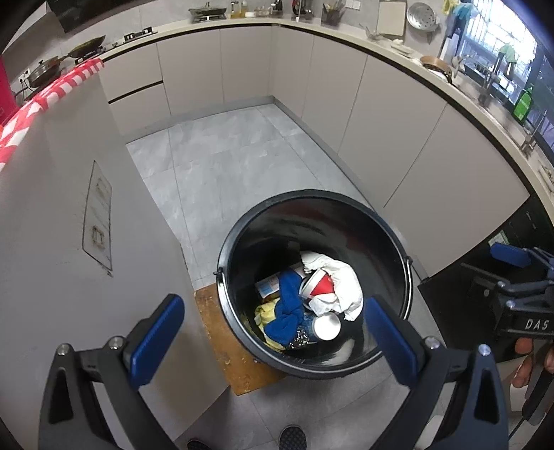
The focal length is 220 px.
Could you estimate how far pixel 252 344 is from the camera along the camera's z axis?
0.624ft

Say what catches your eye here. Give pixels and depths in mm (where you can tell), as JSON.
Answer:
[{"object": "black round bin", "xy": [243, 237], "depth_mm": 271}, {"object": "white paper towel", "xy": [344, 279], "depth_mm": 351}, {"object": "grey island panel", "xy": [47, 241]}, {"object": "blue knitted cloth", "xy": [287, 305], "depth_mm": 376}, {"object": "brown mat", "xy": [221, 344], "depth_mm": 395}]

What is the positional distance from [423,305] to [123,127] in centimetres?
228.3

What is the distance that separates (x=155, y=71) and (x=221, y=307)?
1.61 m

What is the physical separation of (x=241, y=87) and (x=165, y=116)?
2.114 ft

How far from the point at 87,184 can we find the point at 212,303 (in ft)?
1.13

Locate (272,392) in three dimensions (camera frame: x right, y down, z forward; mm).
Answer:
(-14, 643, 659)

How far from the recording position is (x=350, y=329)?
1.020 ft

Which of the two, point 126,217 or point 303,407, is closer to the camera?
point 126,217

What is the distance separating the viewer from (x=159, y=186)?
114.6 centimetres

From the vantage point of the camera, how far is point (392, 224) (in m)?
1.04

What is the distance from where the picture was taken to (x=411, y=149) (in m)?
0.76

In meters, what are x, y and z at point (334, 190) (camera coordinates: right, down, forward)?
(0.332, -0.198, 1.218)

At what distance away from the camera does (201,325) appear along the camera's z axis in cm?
73.8

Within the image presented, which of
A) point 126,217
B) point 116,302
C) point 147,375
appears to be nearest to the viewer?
point 147,375

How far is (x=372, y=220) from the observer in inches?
11.22

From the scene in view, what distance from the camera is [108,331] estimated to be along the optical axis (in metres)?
0.18

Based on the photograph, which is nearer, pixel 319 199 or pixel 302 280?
pixel 319 199
